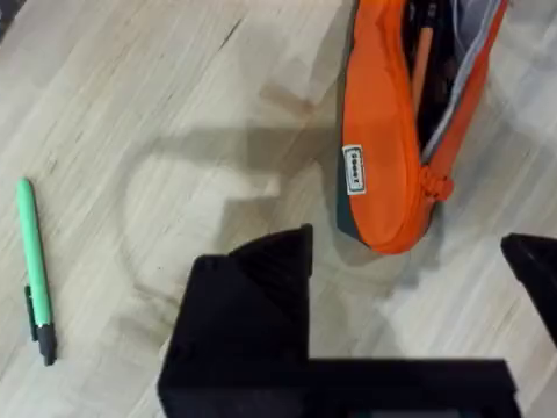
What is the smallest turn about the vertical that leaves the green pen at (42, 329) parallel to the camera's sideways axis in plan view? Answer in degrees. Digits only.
83

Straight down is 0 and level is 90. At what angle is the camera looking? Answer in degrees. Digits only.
4

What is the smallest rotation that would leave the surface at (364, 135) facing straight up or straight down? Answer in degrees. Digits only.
62

